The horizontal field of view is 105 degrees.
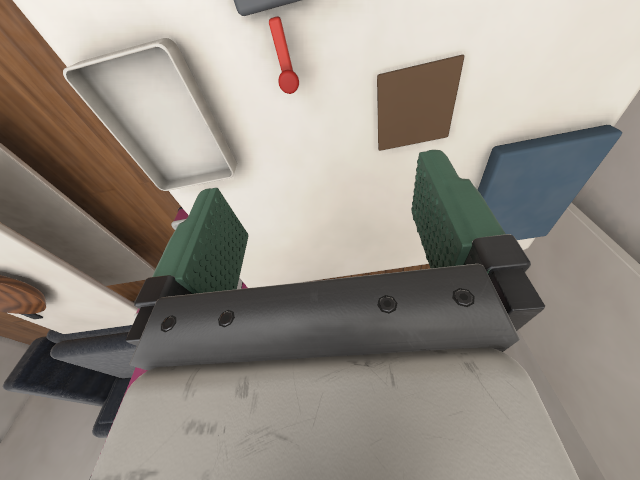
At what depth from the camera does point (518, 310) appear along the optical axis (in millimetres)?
62

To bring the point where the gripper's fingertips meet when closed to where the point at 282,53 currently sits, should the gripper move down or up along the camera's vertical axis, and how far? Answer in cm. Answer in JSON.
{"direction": "up", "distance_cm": 16.8}

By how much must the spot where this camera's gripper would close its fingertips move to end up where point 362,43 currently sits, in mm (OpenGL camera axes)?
(47, 196, -144)

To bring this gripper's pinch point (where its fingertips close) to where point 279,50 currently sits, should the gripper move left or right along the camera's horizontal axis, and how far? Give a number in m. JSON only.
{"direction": "left", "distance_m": 0.041}

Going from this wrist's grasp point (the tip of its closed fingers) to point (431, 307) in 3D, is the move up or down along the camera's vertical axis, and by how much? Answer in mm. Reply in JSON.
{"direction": "down", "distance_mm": 37}

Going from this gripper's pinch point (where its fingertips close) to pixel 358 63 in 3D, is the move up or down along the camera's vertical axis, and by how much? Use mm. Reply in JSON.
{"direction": "up", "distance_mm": 184}

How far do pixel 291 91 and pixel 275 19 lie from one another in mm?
59

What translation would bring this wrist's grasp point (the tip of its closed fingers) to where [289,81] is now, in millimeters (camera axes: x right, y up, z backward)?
(-32, 145, -130)

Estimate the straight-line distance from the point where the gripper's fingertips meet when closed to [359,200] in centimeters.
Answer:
32.5

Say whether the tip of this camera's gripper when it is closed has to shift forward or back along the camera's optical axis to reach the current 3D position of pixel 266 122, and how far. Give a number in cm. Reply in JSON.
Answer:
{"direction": "forward", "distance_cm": 20.3}

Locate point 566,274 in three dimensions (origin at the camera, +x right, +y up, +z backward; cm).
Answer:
(117.8, -16.5, -118.5)

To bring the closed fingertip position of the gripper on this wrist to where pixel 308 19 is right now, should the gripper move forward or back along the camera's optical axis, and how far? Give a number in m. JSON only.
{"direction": "forward", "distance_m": 0.127}

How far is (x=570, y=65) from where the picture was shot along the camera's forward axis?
0.983 ft

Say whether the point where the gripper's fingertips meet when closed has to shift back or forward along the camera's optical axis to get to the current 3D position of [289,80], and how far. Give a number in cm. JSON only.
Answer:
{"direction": "forward", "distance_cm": 12.9}

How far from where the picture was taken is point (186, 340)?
6.6 centimetres

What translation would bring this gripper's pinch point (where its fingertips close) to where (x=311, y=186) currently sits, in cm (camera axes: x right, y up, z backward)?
(-1.4, 6.9, -28.5)

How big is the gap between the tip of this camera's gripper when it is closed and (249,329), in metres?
0.081

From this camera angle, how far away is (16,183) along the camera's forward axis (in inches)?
41.04
